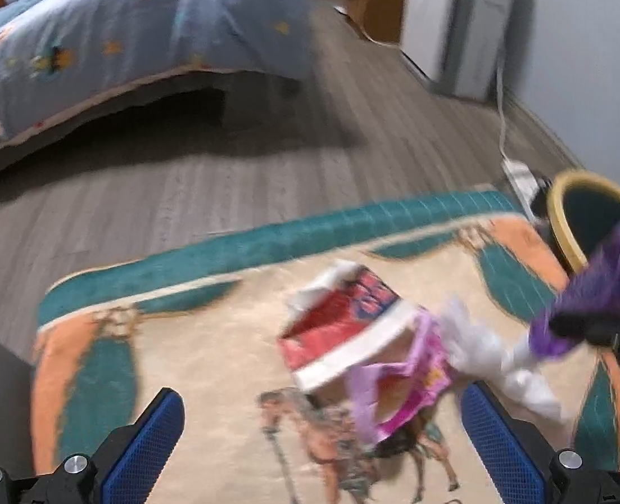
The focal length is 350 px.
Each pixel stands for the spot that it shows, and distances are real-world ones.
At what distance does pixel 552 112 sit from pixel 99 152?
4.464 ft

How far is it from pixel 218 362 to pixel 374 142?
744 millimetres

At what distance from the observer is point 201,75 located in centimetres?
72.1

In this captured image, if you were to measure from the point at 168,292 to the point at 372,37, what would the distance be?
5.564ft

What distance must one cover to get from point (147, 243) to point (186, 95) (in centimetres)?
67.4

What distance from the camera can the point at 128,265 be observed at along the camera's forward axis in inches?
11.23

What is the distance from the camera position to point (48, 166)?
84.7 cm

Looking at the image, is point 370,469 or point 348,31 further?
point 348,31

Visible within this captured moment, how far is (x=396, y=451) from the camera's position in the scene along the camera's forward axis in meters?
0.200

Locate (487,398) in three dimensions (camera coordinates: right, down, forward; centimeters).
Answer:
(5.6, 4.5, 9.1)

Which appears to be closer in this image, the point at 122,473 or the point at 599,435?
the point at 122,473

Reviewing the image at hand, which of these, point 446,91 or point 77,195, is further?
point 446,91

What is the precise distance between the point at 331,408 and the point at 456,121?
100.2 centimetres

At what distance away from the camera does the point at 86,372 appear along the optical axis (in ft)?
0.742

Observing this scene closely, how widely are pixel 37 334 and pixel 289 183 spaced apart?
577mm

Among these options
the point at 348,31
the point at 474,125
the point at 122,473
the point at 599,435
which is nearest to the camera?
the point at 122,473

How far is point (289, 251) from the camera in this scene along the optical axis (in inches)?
11.50

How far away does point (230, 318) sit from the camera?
10.30 inches

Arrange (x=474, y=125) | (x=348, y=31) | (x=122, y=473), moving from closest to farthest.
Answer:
(x=122, y=473), (x=474, y=125), (x=348, y=31)

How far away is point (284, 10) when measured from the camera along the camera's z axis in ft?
2.035

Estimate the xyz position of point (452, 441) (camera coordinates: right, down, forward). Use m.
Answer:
(0.099, 0.130, 0.200)

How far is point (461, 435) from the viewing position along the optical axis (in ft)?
0.665

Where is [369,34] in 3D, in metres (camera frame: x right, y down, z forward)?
(0.279, -1.098, 1.465)
